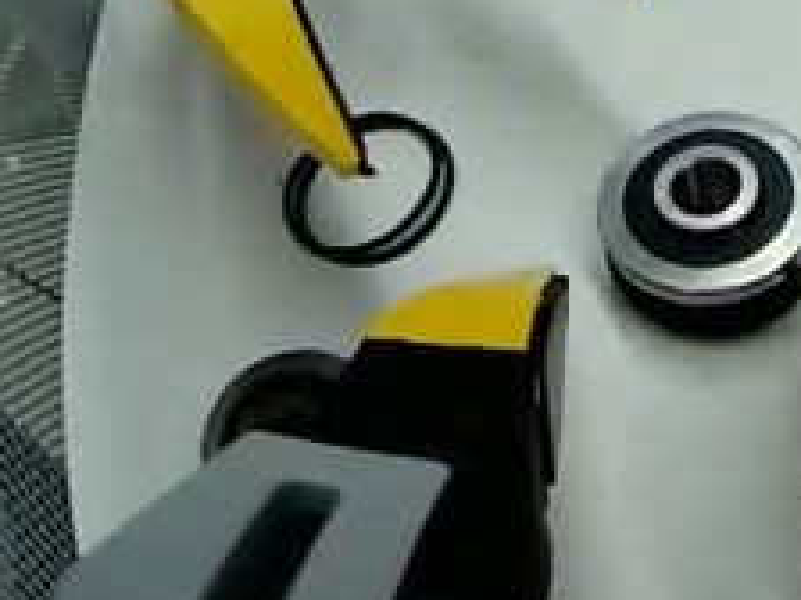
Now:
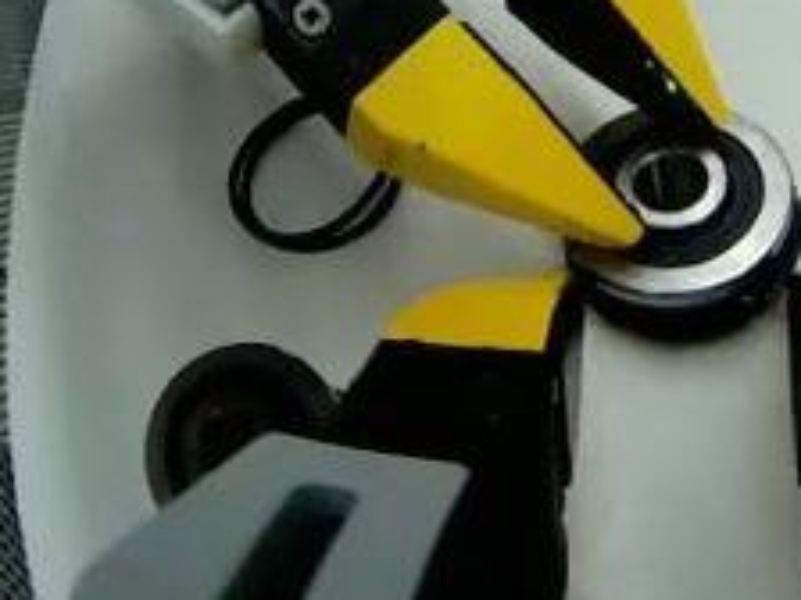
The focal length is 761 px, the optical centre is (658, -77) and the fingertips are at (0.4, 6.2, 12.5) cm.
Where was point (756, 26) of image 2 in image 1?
[789, 35]
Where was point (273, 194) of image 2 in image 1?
[326, 210]
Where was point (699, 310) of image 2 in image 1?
[727, 308]
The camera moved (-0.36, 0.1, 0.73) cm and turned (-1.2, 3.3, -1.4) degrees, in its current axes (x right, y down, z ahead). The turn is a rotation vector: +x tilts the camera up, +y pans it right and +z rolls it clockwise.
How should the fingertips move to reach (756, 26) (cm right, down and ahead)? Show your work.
Match in image 1: (789, 35)
Lens distortion: too large to triangulate
Depth by eye ≈ 18.3 cm
Right of the camera = (x - centre x) · depth / focal length = (756 - 658) · 18.3 / 761 = 2.4 cm
Down from the camera = (y - centre y) · depth / focal length = (26 - (-77)) · 18.3 / 761 = 2.5 cm
From the fingertips = (right, down, depth) - fingertips = (2.4, 2.5, 18.3) - (0.4, 6.2, 12.5) = (2.0, -3.7, 5.8) cm
Between the fingers? no
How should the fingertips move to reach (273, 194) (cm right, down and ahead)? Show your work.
Match in image 1: (326, 210)
Lens distortion: too large to triangulate
Depth by eye ≈ 15.2 cm
Right of the camera ≈ -8.9 cm
Down from the camera ≈ 6.3 cm
From the fingertips = (right, down, depth) - fingertips = (-8.9, 6.3, 15.2) - (0.4, 6.2, 12.5) = (-9.3, 0.1, 2.7) cm
Between the fingers? no
